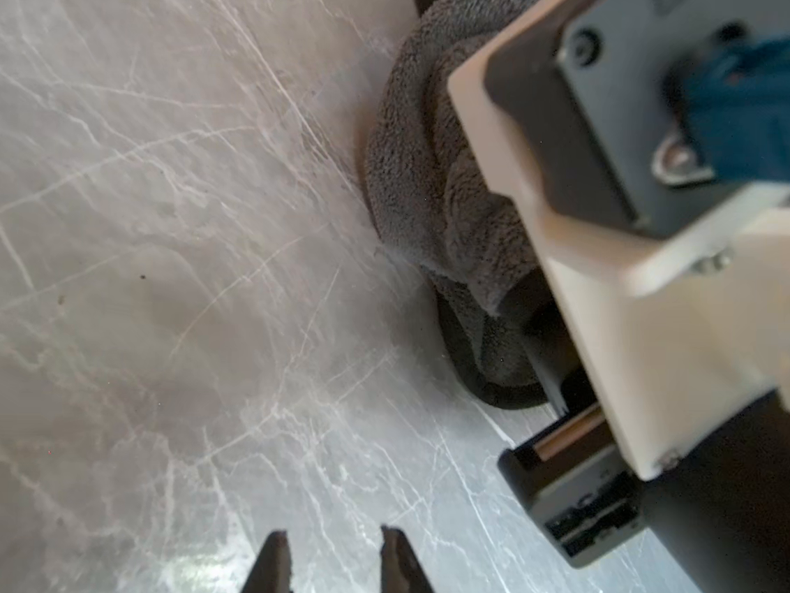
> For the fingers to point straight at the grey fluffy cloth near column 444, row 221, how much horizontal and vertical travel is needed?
Go 34 mm right and 37 mm up.
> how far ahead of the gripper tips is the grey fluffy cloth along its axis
That'd be 84 mm.
